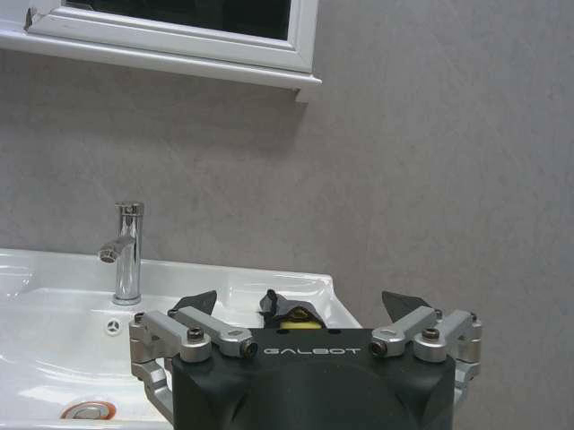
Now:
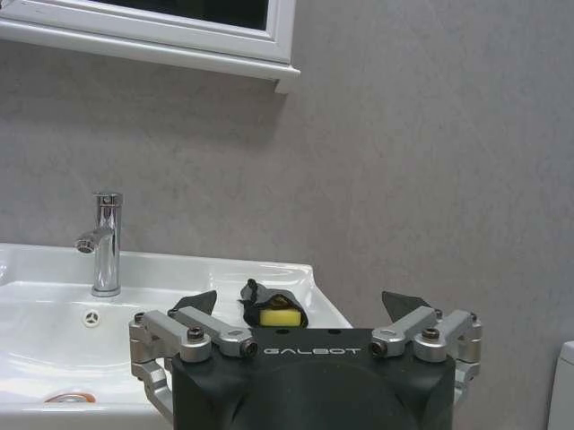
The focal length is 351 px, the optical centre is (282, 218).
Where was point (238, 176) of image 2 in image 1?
[257, 185]
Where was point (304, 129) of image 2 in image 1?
[324, 138]
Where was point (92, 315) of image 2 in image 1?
[114, 324]
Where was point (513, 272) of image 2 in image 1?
[541, 285]
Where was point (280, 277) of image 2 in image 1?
[300, 288]
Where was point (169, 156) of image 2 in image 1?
[190, 165]
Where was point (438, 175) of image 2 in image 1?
[461, 184]
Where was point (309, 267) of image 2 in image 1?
[329, 277]
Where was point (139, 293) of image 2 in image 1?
[159, 301]
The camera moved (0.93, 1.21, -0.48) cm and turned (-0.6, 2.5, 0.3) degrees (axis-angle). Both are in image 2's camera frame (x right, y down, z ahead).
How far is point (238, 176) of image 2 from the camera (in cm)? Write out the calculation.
In image 1: (257, 185)
Lens distortion: small
Corrected for the turn = (257, 185) rotated by (0.6, -2.5, -0.3) degrees = (241, 181)
Shift in y = 181 - 176 = 5 px, too small to triangulate
Estimated depth ~ 73.8 cm
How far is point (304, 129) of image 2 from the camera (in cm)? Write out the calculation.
In image 1: (324, 138)
Lens distortion: small
Corrected for the turn = (324, 138) rotated by (0.6, -2.5, -0.3) degrees = (308, 134)
Shift in y = 134 - 129 = 5 px, too small to triangulate
Estimated depth ~ 74.6 cm
